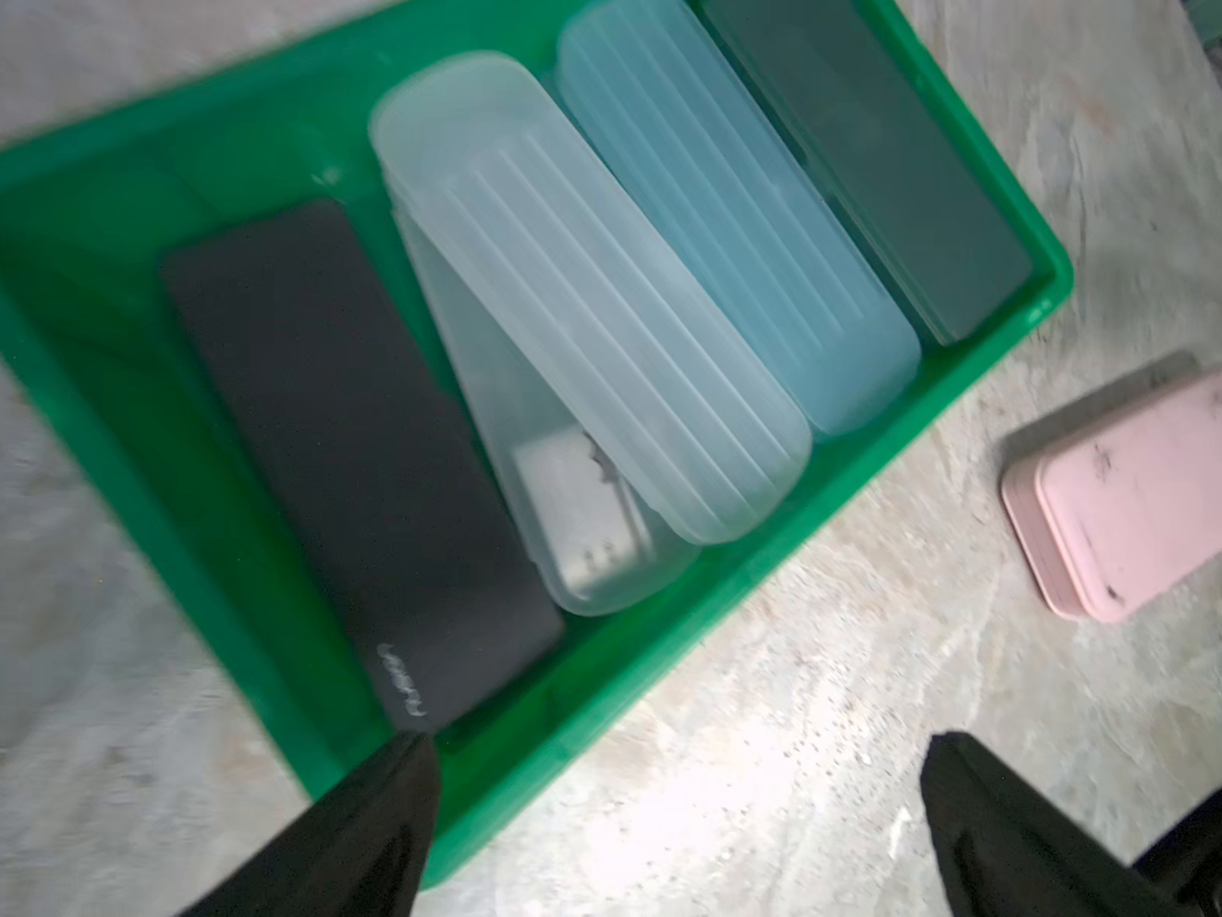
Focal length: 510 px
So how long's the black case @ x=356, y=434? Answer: approx. 19.2 centimetres
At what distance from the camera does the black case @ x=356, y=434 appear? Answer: approx. 19.5 centimetres
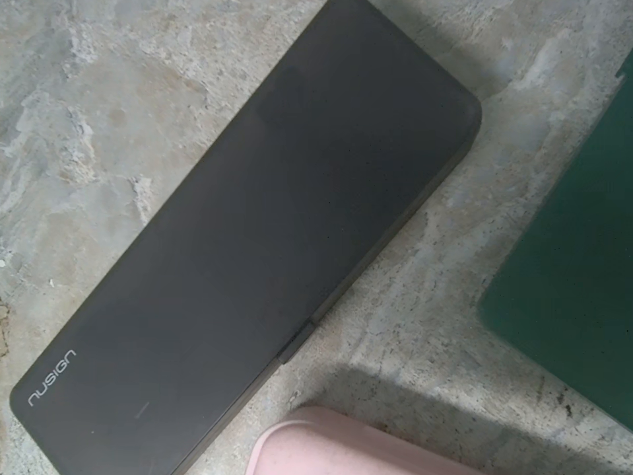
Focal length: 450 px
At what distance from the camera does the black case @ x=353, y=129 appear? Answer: approx. 15.7 centimetres
